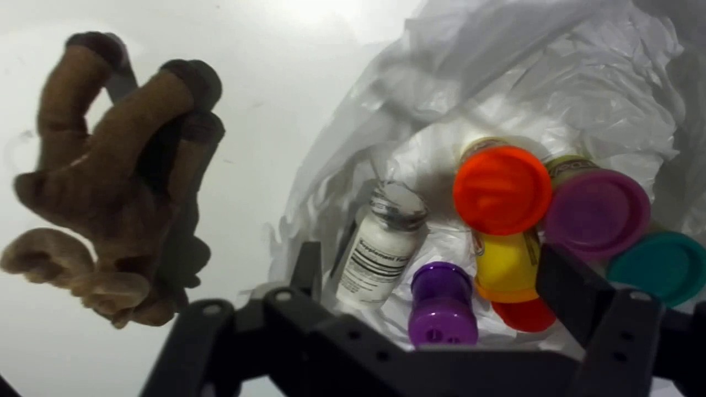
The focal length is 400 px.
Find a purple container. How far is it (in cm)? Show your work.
Pixel: (443, 306)
Edges: (412, 305), (472, 302)
Span in the image = √((472 - 412)² + (305 - 302)²) = 60 px
Physical span ≈ 4.1 cm
Distance = focal length × physical span / span in the image = 400 × 4.1 / 60 = 27.3 cm
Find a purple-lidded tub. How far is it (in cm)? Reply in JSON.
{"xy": [598, 212], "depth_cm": 22.8}
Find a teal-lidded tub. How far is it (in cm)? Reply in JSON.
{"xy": [659, 267], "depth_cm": 23.4}
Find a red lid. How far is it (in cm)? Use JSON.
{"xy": [523, 315], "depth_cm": 26.5}
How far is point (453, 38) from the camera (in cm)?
23.6
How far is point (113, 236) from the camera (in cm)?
26.2
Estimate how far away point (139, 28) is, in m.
0.27
